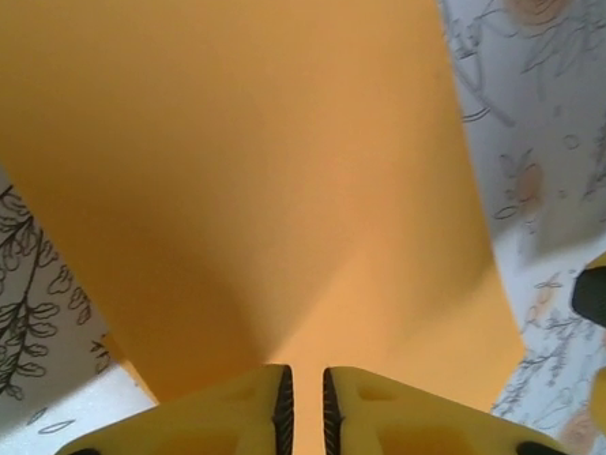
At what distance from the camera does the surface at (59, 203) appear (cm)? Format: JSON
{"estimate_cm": 8.7}
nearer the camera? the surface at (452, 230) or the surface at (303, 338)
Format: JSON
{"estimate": "surface at (303, 338)"}
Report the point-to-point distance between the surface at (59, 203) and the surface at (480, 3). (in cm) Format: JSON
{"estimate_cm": 11.0}
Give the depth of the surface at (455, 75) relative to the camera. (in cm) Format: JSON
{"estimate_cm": 13.3}
